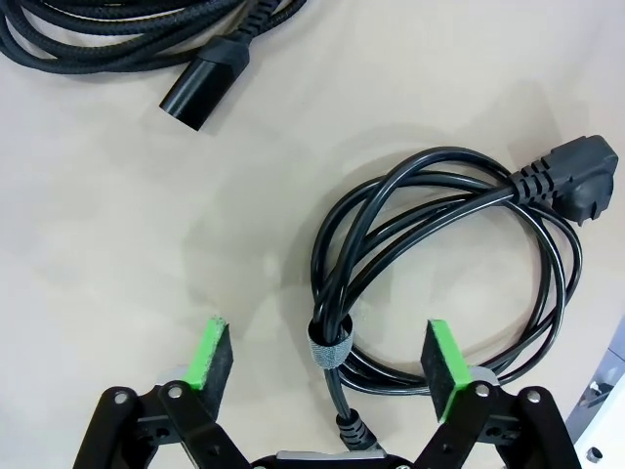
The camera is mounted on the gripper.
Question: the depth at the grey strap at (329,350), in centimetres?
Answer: It's 13.5 centimetres away.

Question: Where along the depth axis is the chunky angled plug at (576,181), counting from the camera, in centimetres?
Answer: Maybe 11.7 centimetres.

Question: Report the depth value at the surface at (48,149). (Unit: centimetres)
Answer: The depth is 10.9 centimetres.

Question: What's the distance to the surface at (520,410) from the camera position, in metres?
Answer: Roughly 0.081 metres from the viewpoint.

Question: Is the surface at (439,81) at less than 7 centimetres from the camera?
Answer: no

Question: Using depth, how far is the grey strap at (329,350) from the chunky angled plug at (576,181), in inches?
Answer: 4.9 inches or so.

